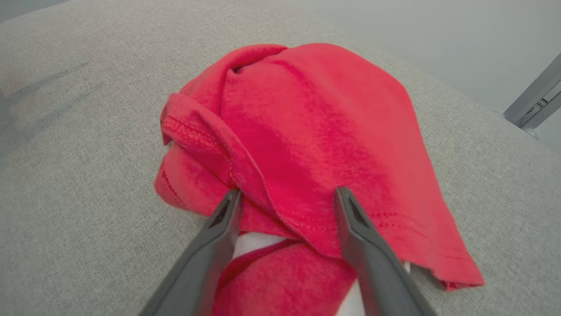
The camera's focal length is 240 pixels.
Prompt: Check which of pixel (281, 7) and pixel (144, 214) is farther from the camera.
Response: pixel (281, 7)

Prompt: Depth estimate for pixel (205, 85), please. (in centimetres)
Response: 12.1

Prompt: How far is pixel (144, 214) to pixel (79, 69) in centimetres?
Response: 20.7

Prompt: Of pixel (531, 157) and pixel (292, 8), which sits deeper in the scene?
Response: pixel (292, 8)

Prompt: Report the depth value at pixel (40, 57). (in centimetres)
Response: 28.3

